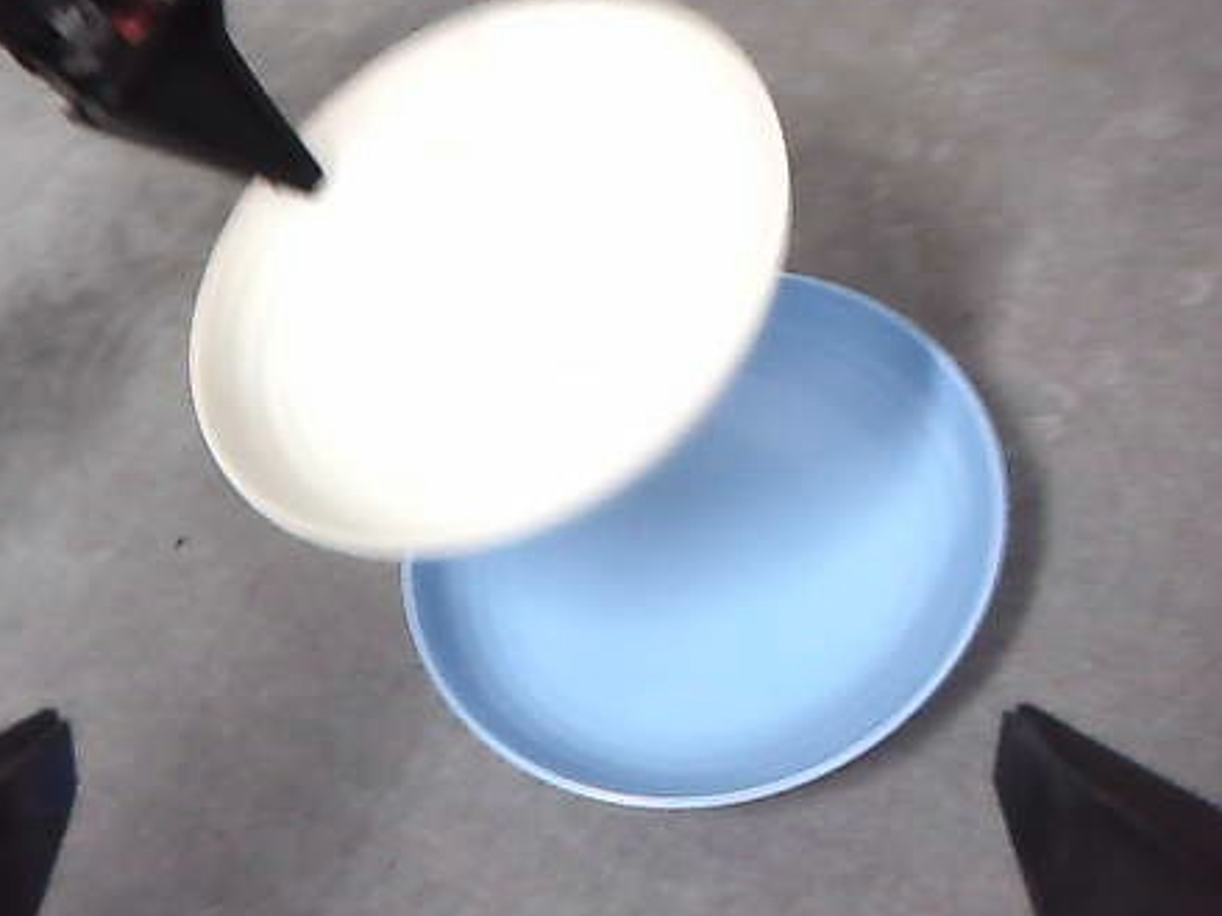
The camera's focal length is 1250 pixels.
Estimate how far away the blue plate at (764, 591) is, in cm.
39.6
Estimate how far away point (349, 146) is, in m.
0.418
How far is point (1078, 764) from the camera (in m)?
0.106
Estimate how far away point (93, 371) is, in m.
0.566
